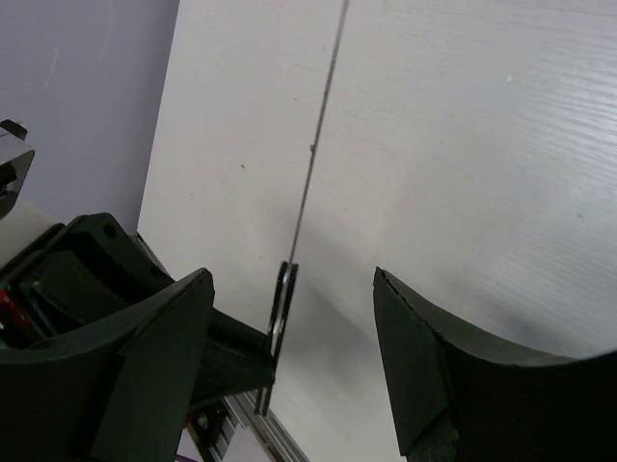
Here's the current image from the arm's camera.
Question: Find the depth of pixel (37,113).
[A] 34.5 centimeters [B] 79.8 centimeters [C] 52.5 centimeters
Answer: C

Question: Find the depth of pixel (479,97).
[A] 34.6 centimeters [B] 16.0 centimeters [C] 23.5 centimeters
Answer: C

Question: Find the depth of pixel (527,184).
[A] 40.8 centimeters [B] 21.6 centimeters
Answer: B

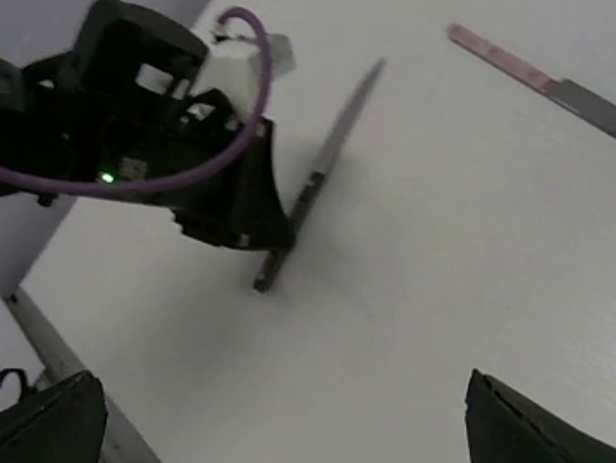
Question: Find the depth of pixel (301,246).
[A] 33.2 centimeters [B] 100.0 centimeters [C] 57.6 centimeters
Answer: C

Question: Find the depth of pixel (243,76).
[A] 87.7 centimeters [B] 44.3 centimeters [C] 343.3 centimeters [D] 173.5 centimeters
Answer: B

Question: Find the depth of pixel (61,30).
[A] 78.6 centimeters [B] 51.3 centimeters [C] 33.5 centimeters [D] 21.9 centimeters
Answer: A

